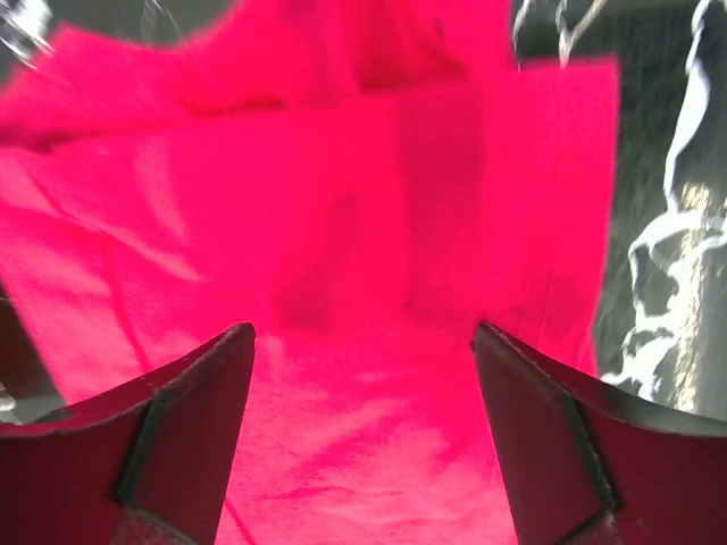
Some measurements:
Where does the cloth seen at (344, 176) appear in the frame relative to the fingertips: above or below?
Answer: Above.
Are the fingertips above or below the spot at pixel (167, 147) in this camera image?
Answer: Below.
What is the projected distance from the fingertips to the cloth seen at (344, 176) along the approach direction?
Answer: Around 0.036 m.
